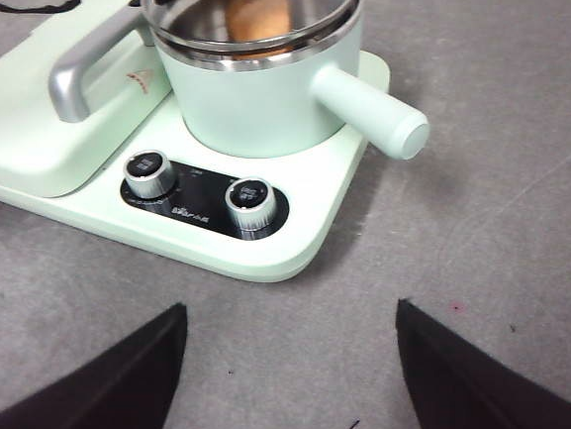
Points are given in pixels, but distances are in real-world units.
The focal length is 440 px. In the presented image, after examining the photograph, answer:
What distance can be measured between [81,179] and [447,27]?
453 millimetres

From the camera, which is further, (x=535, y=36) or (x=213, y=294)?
(x=535, y=36)

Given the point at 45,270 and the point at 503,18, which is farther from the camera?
the point at 503,18

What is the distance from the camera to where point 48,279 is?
367mm

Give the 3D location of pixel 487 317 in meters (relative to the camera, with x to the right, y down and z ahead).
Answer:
(0.138, 0.071, 0.307)

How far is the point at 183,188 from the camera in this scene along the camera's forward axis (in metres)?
0.338

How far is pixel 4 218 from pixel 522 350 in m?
0.439

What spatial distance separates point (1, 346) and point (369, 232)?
0.957ft

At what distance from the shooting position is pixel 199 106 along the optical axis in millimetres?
328

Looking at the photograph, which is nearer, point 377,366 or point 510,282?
point 377,366

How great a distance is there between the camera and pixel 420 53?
514 millimetres

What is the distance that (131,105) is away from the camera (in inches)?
14.67

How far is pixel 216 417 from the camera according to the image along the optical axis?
11.24 inches

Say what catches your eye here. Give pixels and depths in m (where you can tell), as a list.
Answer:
- lid (311, 18)
- pot (262, 92): 0.301 m
- orange-brown potato (258, 11)

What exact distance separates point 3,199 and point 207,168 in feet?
0.590

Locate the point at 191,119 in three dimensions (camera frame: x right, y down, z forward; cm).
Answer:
(-7.4, -7.5, 35.3)

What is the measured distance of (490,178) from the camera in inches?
15.17

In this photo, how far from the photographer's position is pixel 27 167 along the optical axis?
0.326 metres
